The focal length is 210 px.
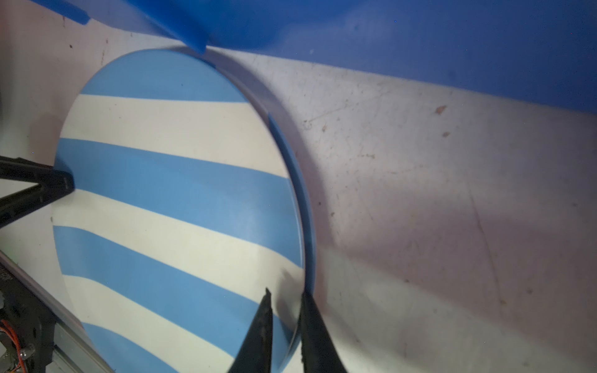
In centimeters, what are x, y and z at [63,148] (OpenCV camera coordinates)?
(-16.4, -2.6, 15.4)

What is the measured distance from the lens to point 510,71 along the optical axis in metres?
0.072

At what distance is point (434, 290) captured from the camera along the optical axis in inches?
3.50

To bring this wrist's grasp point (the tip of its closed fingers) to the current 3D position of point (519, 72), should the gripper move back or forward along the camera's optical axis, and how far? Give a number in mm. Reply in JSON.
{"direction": "back", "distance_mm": 23}

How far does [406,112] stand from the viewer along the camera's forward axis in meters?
0.086

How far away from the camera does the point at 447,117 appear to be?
0.082 metres

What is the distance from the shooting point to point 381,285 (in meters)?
0.096

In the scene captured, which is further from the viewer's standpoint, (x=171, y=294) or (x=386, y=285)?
(x=171, y=294)

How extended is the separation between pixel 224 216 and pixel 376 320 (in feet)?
0.285

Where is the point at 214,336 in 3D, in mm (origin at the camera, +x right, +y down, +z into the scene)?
(-40, 78, 115)

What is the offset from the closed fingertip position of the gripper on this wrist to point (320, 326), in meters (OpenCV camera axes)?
(0.013, -0.005, -0.022)

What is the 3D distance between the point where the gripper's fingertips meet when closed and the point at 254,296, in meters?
0.018

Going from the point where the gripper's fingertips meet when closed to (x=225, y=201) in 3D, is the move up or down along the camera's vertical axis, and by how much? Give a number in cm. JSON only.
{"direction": "up", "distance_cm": 4.3}

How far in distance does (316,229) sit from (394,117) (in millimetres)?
59

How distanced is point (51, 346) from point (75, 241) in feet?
0.463

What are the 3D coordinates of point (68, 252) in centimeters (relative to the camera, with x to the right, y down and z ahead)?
(-17.2, 5.0, 16.4)

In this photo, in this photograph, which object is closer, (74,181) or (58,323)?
(74,181)

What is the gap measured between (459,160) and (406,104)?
29 mm

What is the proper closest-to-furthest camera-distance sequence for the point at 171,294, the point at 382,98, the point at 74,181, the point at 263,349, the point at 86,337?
1. the point at 263,349
2. the point at 382,98
3. the point at 171,294
4. the point at 74,181
5. the point at 86,337

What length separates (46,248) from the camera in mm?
201

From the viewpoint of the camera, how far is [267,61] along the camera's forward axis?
0.104 metres

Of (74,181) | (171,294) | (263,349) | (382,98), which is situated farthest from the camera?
(74,181)

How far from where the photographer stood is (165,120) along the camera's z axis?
0.377 ft

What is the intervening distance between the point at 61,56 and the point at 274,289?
0.774 feet

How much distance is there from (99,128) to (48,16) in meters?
0.122

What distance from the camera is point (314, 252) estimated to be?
100 millimetres

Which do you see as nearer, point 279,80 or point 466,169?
point 466,169
